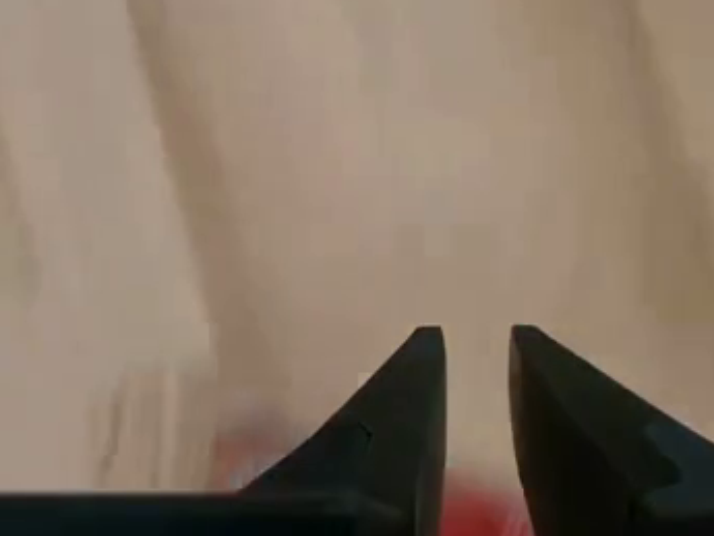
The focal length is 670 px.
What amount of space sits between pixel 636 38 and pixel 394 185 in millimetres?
75

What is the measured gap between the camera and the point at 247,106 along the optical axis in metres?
0.185

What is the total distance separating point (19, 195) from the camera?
0.196 m

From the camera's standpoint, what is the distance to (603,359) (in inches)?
6.83

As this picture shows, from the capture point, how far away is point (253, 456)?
0.621 feet

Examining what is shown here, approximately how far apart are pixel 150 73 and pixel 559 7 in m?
0.114

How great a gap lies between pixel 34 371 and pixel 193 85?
0.302ft

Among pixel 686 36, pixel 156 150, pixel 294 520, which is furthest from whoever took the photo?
pixel 156 150

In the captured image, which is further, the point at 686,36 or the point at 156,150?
the point at 156,150

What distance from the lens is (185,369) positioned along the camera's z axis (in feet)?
0.627

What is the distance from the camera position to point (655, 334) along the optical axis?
0.171 metres

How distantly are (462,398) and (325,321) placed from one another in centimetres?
4.2

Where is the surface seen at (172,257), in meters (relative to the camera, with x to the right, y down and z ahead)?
(-0.050, -0.003, 0.190)

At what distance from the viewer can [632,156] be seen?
0.170m

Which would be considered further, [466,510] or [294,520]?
[466,510]

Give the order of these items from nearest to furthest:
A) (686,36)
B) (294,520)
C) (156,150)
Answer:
(294,520), (686,36), (156,150)

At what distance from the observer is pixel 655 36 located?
167mm

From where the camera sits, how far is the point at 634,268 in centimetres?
17.1

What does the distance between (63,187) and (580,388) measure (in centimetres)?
16.2

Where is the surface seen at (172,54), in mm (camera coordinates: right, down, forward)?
(-51, -59, 188)

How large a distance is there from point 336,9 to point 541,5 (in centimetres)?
5.5

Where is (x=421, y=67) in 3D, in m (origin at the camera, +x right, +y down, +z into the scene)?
(0.018, -0.054, 0.178)
